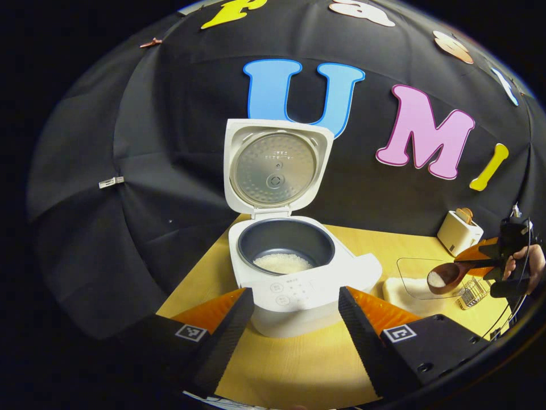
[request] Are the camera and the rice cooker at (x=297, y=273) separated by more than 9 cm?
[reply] Yes.
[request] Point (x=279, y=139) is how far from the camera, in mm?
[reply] 361 mm or so.
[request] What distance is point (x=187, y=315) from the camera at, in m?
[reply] Close to 0.090 m.
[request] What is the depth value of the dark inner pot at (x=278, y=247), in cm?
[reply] Somewhere near 48.5 cm.
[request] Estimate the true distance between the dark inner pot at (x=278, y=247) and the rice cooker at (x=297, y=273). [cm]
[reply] Around 25.5 cm, point to point.
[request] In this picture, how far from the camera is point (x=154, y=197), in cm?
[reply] Depth: 60.6 cm.
